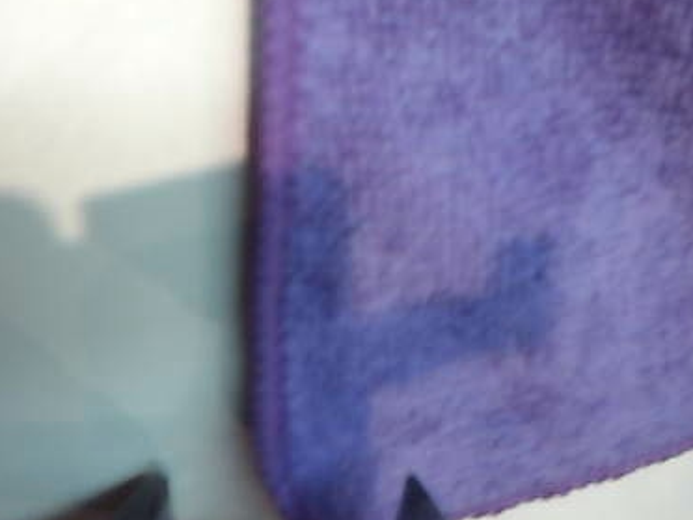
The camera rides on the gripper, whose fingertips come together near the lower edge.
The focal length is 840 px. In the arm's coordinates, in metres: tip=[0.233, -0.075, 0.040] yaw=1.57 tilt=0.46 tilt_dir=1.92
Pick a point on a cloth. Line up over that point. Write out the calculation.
Cloth: pixel (595, 94)
Going straight down, the gripper lands at: (264, 468)
Error right in the image ≈ 0.042 m
Error up in the image ≈ 0.043 m
Image right, in the arm's axes = (cos(yaw), sin(yaw)) = (cos(1.57), sin(1.57)) = (0.001, 1.000)
Image up, in the arm's axes = (-sin(yaw), cos(yaw)) = (-1.000, 0.001)
Move = error right · image right + error up · image up = 0.042 · (0.001, 1.000) + 0.043 · (-1.000, 0.001) = (-0.043, 0.042) m
New position = tip + move = (0.233, -0.075) + (-0.043, 0.042) = (0.190, -0.033) m
Distance to move = √((-0.043)² + 0.042²) = 0.060 m
Lined up to begin with (within 0.02 m)? 0.060 ≥ 0.02, so no
